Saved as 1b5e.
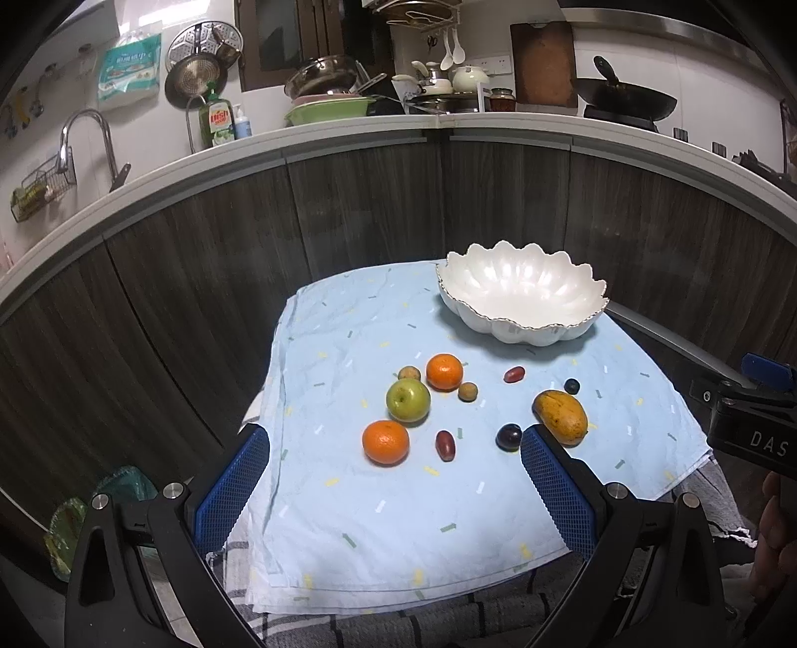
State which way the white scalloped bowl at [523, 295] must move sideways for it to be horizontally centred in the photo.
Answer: Left.
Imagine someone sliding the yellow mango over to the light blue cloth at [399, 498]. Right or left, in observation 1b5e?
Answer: Left.
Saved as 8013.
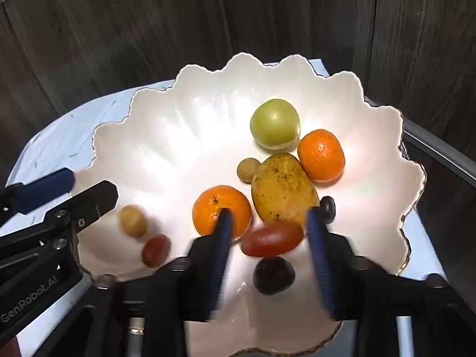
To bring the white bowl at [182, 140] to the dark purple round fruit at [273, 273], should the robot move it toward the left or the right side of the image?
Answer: Right.
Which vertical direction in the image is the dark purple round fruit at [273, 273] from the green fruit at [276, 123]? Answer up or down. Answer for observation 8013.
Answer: Down.
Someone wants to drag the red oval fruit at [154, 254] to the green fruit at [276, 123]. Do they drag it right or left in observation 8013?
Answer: Right.
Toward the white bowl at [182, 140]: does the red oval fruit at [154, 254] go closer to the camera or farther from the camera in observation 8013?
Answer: Farther.
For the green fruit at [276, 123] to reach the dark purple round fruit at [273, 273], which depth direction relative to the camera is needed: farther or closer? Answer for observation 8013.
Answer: Closer.
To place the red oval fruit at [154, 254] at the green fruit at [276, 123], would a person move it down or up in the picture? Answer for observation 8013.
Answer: Up.
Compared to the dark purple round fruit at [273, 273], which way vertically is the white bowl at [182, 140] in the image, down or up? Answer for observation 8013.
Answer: Up.
